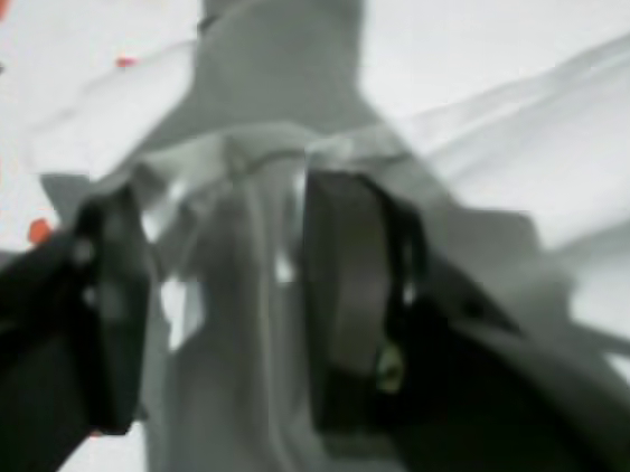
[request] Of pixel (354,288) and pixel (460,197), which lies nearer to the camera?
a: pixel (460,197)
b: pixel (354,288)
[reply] b
